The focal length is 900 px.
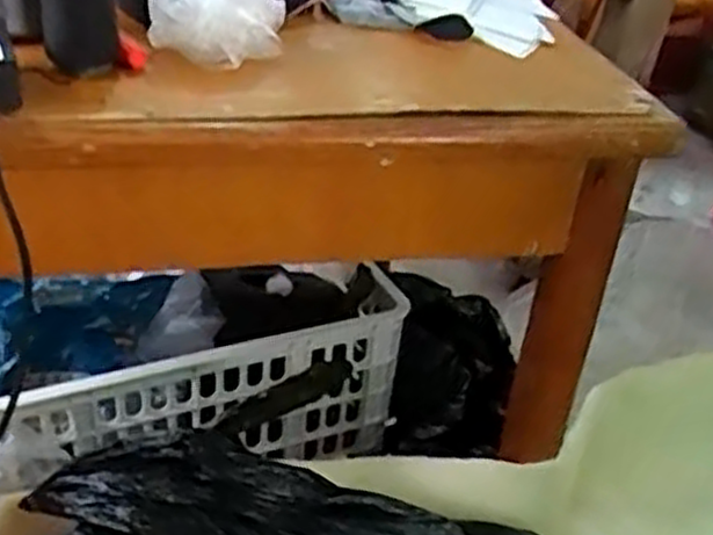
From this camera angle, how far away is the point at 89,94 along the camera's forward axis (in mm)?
587

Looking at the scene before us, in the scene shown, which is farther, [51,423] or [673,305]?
[673,305]

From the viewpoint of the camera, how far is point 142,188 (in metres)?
0.58

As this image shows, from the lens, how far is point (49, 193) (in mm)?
563

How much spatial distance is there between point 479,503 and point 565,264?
0.811 ft

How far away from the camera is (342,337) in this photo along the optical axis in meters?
0.92

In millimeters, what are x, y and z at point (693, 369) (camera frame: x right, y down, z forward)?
(455, 139, 1207)

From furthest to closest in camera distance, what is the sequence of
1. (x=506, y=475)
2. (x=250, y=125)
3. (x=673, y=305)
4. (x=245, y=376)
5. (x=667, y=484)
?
(x=673, y=305) → (x=667, y=484) → (x=245, y=376) → (x=506, y=475) → (x=250, y=125)

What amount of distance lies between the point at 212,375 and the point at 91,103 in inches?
14.78

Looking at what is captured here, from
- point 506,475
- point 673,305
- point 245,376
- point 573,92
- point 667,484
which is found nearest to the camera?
point 573,92

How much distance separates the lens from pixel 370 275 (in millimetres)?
984

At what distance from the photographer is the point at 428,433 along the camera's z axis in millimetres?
1011

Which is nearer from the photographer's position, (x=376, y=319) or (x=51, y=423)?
(x=51, y=423)

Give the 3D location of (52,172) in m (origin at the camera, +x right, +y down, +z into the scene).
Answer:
(-0.186, -0.057, 0.556)

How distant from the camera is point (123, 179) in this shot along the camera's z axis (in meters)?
0.57

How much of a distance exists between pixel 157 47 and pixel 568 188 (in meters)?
0.30

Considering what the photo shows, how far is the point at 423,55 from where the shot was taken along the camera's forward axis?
0.72 m

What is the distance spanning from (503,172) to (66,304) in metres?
0.45

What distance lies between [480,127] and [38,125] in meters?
0.28

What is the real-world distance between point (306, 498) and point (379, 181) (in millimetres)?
262

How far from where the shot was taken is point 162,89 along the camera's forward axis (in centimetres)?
60.7

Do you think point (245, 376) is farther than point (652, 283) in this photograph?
No

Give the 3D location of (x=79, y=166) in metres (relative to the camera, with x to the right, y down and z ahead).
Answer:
(-0.169, -0.060, 0.556)
